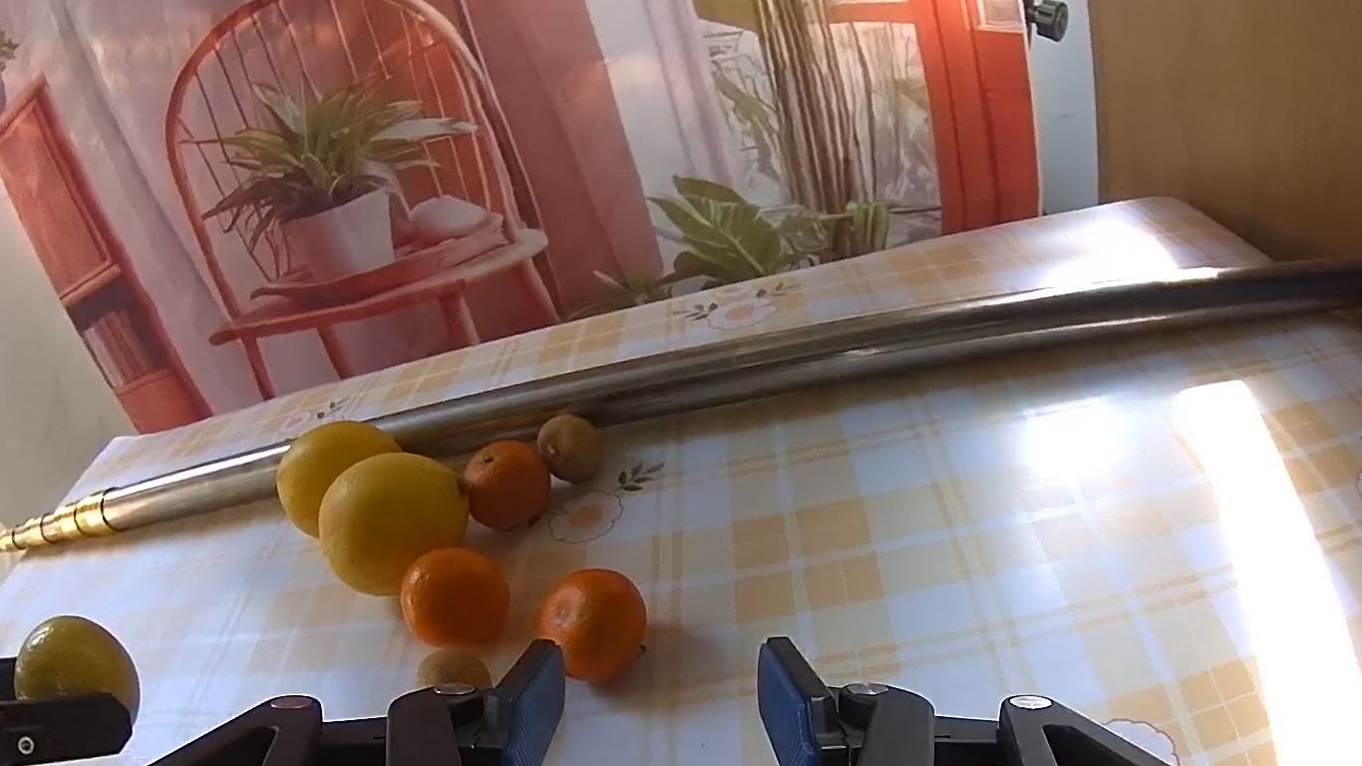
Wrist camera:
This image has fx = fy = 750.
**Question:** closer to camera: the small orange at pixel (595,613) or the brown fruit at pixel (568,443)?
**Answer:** the small orange

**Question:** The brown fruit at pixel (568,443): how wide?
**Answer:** about 2.8 cm

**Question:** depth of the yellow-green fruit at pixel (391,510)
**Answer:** about 26.6 cm

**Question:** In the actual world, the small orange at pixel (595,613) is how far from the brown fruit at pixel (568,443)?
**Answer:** about 10.4 cm

